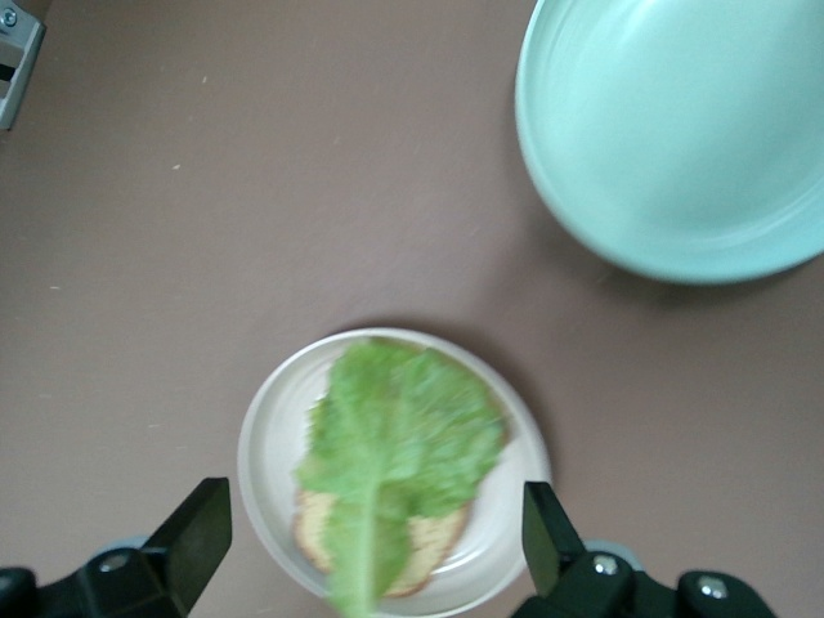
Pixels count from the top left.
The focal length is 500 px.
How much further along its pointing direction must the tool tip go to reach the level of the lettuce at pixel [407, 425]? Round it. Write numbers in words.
thirteen centimetres
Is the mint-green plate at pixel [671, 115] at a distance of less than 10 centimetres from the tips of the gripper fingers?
no
